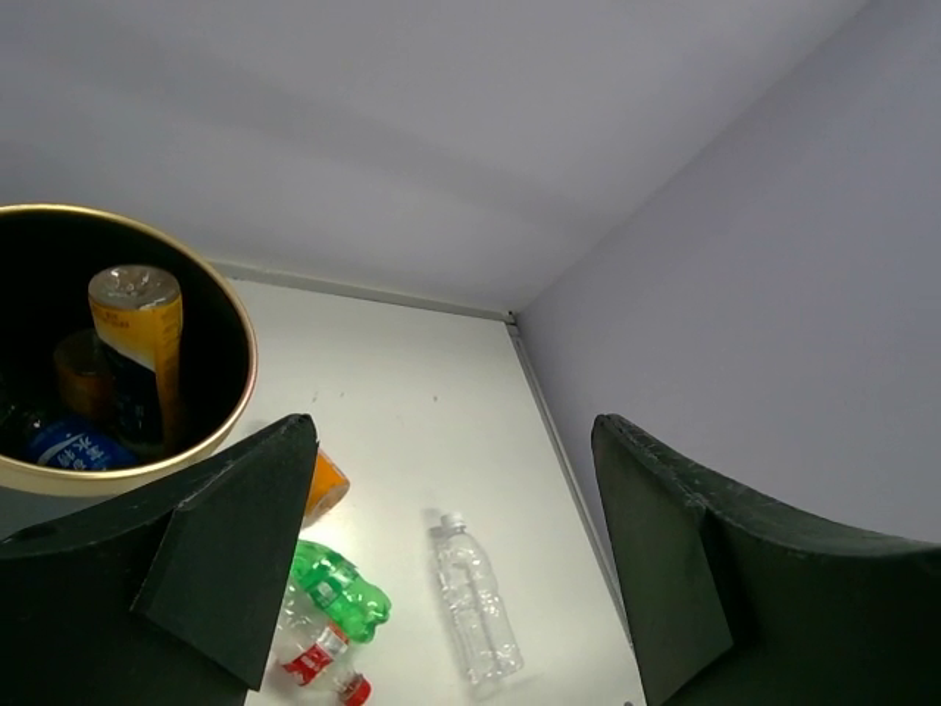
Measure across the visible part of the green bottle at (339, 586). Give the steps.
Real size ~ 5.3 cm
Edges: (319, 607), (356, 570)
Apparent size = sqrt((356 - 319)**2 + (607 - 570)**2) = 52 px
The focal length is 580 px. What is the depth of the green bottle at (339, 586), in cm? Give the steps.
Distance from the camera = focal length * real size / apparent size = 580 * 5.3 / 52 = 59.1 cm
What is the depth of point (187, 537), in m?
0.08
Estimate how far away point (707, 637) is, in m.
0.08
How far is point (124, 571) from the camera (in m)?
0.07
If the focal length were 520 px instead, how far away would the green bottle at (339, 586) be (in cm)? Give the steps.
Distance from the camera = focal length * real size / apparent size = 520 * 5.3 / 52 = 53.0 cm
